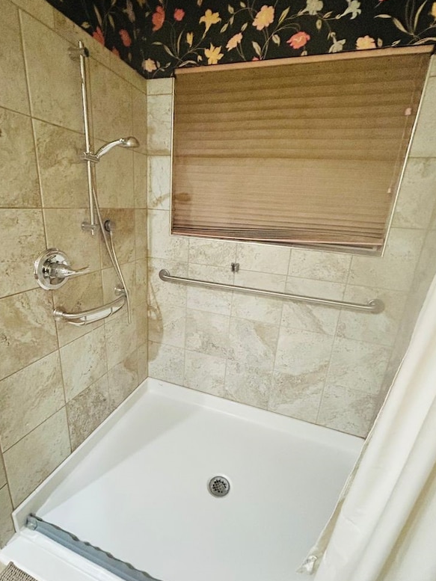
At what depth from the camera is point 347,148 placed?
3.97 feet

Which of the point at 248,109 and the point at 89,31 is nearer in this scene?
the point at 89,31

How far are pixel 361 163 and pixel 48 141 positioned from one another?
124cm

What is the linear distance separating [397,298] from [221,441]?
118 cm

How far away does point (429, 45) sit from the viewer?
1.04m

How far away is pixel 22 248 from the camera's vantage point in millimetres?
890

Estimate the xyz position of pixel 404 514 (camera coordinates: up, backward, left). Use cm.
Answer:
(-46, -56, -38)

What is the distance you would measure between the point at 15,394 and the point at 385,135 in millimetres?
1753

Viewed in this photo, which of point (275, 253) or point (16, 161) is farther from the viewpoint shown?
point (275, 253)

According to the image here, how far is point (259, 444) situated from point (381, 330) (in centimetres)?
90

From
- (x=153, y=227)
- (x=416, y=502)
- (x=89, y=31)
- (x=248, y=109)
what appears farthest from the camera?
(x=153, y=227)

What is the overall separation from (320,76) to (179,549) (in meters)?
2.00

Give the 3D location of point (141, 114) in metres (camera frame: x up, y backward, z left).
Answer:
(0.90, -1.39, 0.39)

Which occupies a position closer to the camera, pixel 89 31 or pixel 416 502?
pixel 416 502

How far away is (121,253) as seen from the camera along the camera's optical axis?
4.58 feet

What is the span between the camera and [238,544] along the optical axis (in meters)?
1.06

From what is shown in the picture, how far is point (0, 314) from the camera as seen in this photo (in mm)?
842

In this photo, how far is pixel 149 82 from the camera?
1.38 metres

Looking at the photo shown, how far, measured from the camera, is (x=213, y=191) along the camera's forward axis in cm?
143

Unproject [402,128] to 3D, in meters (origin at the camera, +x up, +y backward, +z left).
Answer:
(0.66, -1.14, -0.75)

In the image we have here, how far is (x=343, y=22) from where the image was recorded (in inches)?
43.0

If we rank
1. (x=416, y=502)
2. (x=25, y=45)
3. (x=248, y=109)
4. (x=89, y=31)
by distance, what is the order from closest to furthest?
(x=416, y=502)
(x=25, y=45)
(x=89, y=31)
(x=248, y=109)

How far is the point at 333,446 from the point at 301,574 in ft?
2.18
